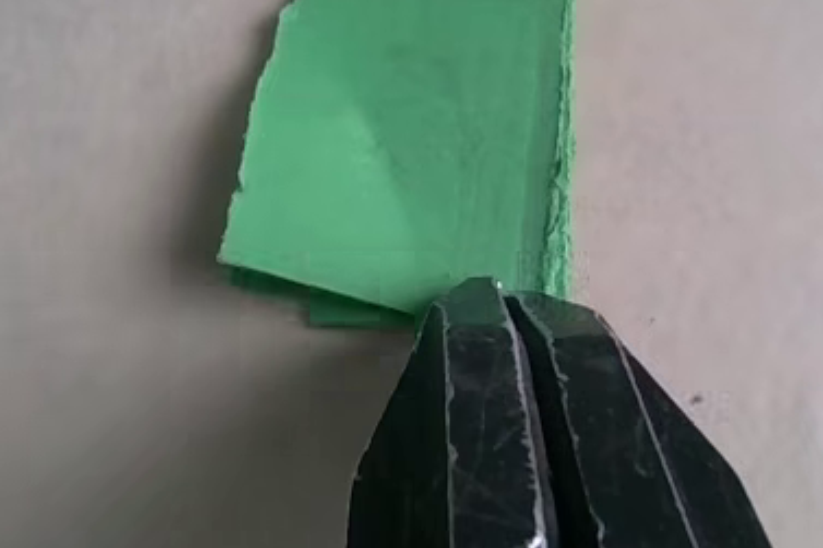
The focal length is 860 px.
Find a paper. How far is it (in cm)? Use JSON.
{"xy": [409, 138], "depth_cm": 11.1}
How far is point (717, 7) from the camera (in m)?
0.131
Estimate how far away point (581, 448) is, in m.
0.064
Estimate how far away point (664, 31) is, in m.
0.127
